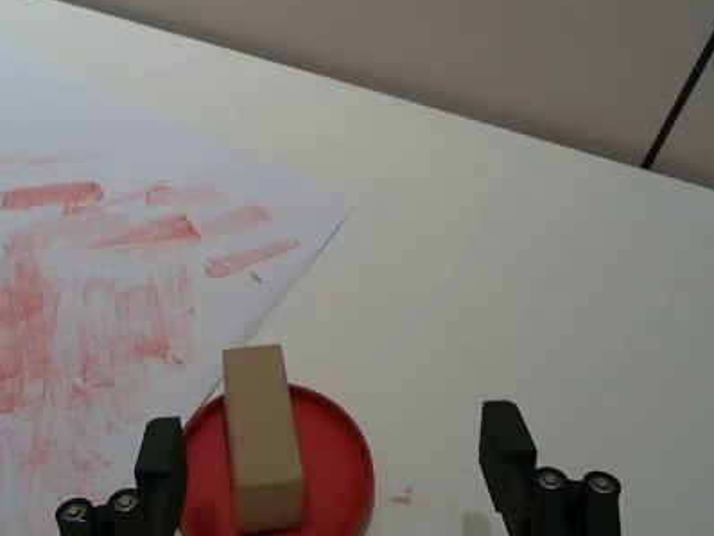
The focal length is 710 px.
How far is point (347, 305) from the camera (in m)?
0.29
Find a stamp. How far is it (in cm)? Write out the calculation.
Position in the image: (259, 434)
Opposite edges: (252, 347), (274, 529)
Apparent size = sqrt((274 - 252)^2 + (529 - 347)^2) = 183 px
True size ≈ 5.5 cm
Distance = focal length * true size / apparent size = 710 * 5.5 / 183 = 21.3 cm
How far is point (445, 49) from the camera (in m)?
0.36
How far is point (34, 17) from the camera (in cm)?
40.3
